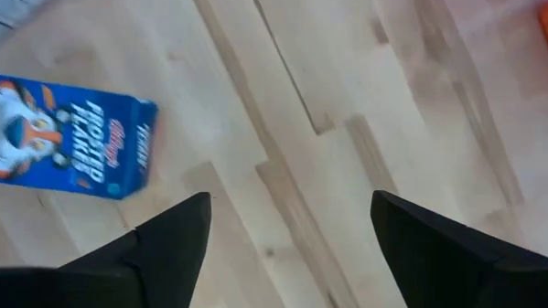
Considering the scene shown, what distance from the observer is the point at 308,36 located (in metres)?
0.24

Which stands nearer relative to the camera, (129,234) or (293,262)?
(129,234)

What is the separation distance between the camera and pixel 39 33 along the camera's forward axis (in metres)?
0.23

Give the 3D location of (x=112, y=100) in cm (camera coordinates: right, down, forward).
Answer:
(-11.1, -3.6, 20.1)

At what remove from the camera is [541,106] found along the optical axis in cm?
25.8

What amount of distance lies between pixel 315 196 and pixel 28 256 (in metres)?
0.24

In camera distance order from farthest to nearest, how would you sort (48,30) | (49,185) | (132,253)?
(48,30), (49,185), (132,253)

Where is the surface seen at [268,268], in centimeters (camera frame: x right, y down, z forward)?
(-0.5, 9.9, 25.5)

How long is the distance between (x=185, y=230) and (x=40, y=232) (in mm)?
240

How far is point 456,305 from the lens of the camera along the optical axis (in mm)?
66

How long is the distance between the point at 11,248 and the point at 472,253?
0.32 metres

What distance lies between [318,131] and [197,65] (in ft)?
0.37

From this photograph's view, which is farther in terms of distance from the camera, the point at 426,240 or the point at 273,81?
the point at 273,81

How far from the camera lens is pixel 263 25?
24.0cm

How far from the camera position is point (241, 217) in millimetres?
250

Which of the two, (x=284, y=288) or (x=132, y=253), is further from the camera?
(x=284, y=288)

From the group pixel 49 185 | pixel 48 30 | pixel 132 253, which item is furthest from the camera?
pixel 48 30

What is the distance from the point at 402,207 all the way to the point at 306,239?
17.5cm

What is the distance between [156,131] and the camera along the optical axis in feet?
0.79

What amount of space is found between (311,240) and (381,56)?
0.543 ft

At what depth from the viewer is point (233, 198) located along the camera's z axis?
24.9 cm

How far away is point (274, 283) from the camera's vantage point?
25.6cm

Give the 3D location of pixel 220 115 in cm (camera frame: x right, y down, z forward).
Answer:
(-4.4, -3.1, 24.3)
